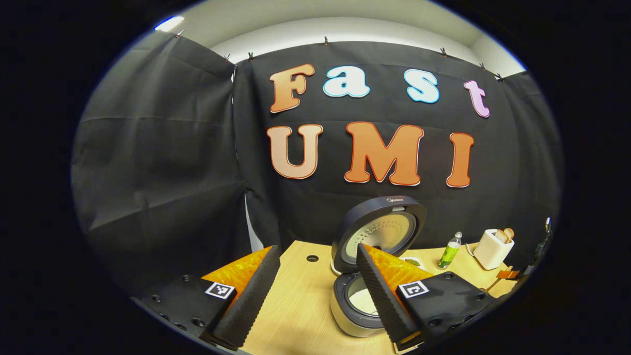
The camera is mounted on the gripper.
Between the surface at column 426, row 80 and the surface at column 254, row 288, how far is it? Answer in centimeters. 102.1
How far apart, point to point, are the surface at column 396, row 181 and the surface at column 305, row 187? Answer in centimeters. 46.1
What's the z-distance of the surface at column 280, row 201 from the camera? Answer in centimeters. 99.5
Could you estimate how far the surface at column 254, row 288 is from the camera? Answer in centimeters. 7.6
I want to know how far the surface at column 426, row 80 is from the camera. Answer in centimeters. 56.2
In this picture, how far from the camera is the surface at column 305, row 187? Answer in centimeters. 87.3
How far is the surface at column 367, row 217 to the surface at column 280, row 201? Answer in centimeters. 78.2
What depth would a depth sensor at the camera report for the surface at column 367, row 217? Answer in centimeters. 28.4
